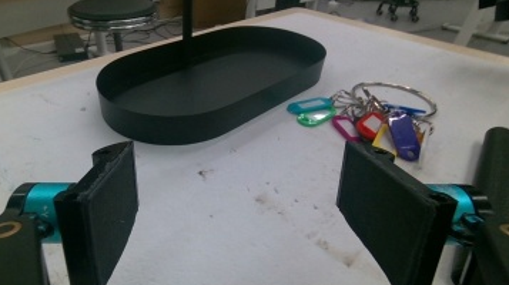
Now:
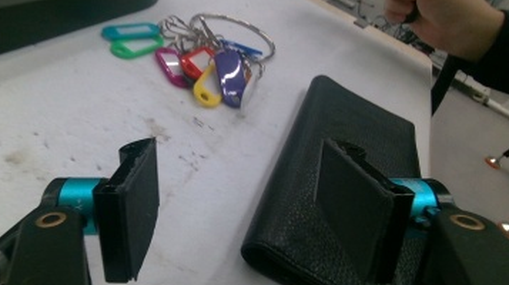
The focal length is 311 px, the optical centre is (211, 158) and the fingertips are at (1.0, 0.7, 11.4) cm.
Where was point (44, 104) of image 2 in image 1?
[266, 163]
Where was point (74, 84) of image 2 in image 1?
[281, 148]
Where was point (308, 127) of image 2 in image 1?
[495, 176]
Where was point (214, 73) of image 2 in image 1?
[387, 133]
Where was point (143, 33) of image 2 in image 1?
[318, 106]
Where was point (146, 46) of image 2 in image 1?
[323, 115]
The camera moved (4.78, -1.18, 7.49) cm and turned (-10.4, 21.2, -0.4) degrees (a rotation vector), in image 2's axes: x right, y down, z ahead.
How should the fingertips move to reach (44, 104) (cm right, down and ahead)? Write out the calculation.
Same point in image 1: (266, 163)
Lens distortion: small
Corrected for the turn = (266, 163) rotated by (10.4, -21.2, 0.4) degrees = (149, 105)
Parallax in x = 149 − 44 = 105 px
Pixels from centre = 149 − 211 = -62 px
Depth = (focal length × move right − pixels from centre × move ahead) / parallax = (311 × 4.78 − (-62) × 7.49) / 105 = (1486.58 − (-464.38)) / 105 = 1950.96 / 105 = 18.6 cm
Right of the camera = (x − centre x) × depth / focal length = (44 − 211) × 18.6 / 311 = -10.0 cm
Down from the camera = (y − centre y) × depth / focal length = (104 − 158) × 18.6 / 311 = -3.2 cm
From the fingertips = (right, down, depth) − fingertips = (-10.0, -3.2, 18.6) − (1.0, 0.7, 11.4) = (-11.0, -3.9, 7.2) cm
Between the fingers? no
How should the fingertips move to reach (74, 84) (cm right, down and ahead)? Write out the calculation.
Same point in image 1: (281, 148)
Lens distortion: small
Corrected for the turn = (281, 148) rotated by (10.4, -21.2, 0.4) degrees = (165, 90)
Parallax in x = 165 − 74 = 91 px
Pixels from centre = 165 − 211 = -46 px
Depth = (focal length × move right − pixels from centre × move ahead) / parallax = (311 × 4.78 − (-46) × 7.49) / 91 = (1486.58 − (-344.54)) / 91 = 1831.12 / 91 = 20.1 cm
Right of the camera = (x − centre x) × depth / focal length = (74 − 211) × 20.1 / 311 = -8.9 cm
Down from the camera = (y − centre y) × depth / focal length = (84 − 158) × 20.1 / 311 = -4.8 cm
From the fingertips = (right, down, depth) − fingertips = (-8.9, -4.8, 20.1) − (1.0, 0.7, 11.4) = (-9.9, -5.5, 8.7) cm
Between the fingers? no
